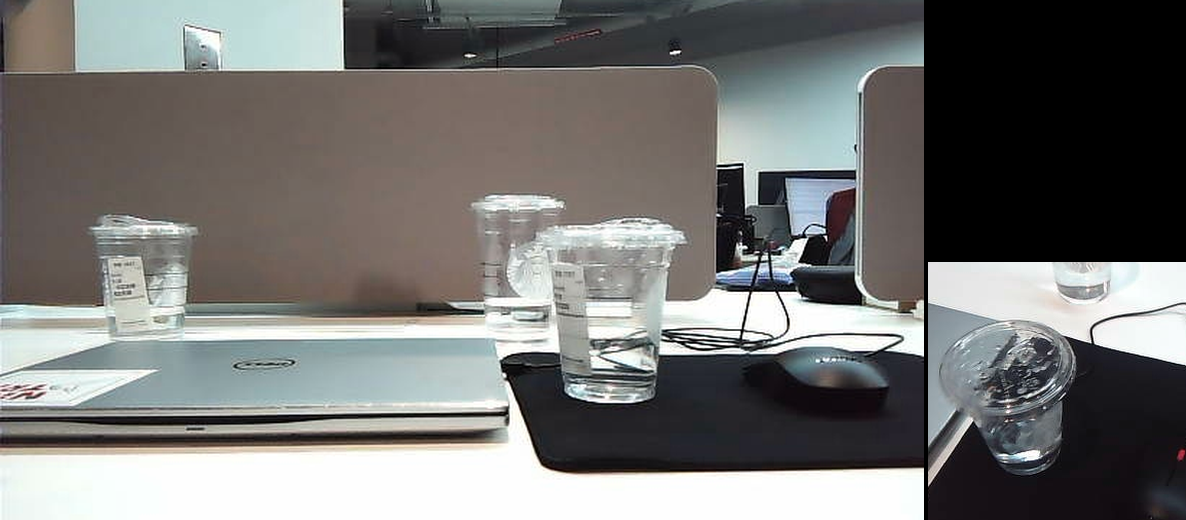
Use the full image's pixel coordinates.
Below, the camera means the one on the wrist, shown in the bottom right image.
(1) I need the width of the coffee cup located at 1012,401. No need to be exact. Reply in plain English.
Solution: About 0.09 m across.
(2) Camera-to-coffee cup located at 1012,401 range? No need to be exact. Reply in plain English.
Solution: Its depth is about 0.32 m.
